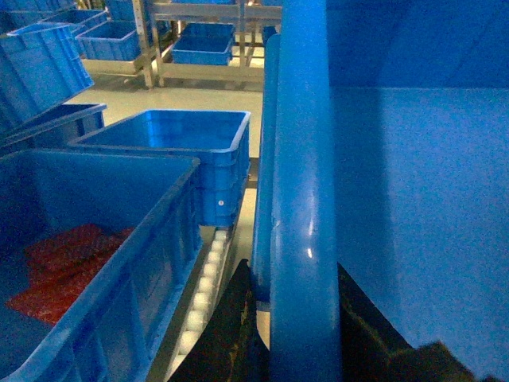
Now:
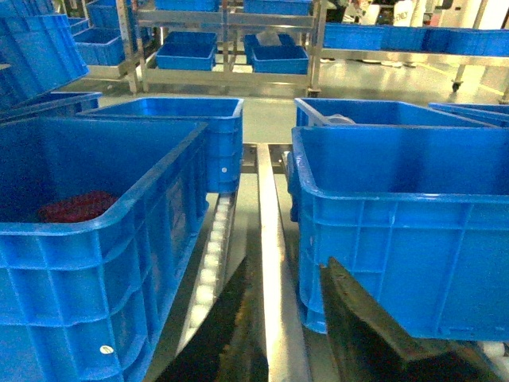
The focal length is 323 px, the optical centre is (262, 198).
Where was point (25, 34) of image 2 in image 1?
[21, 53]
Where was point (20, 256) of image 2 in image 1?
out of view
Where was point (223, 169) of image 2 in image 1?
[220, 203]
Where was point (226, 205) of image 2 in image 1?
[222, 241]
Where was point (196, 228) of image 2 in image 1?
[183, 277]
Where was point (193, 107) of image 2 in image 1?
[198, 121]
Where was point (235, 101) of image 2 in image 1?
[242, 115]
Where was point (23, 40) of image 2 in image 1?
[19, 60]
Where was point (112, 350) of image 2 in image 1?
out of view
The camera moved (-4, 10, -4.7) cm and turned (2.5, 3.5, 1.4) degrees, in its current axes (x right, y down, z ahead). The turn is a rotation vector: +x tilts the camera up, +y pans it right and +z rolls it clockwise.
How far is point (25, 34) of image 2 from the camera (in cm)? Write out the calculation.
Same point in image 1: (21, 53)
Lens distortion: small
With the camera's turn undone = (21, 53) rotated by (-2.5, -3.5, -1.4) degrees = (-10, 69)
Parallax in x = -10 − 25 = -35 px
Pixels from centre = -10 − 262 = -272 px
Depth = (focal length × move right − pixels from centre × move ahead) ÷ parallax = (323 × (-4) − (-272) × (-4.7)) ÷ (-35) = (-1292 − 1278.4) ÷ (-35) = -2570.4 ÷ (-35) = 73.4 cm
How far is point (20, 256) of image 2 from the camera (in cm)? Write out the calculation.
Same point in image 1: out of view, so can't triangulate
Estimated depth ≈ 20.8 cm
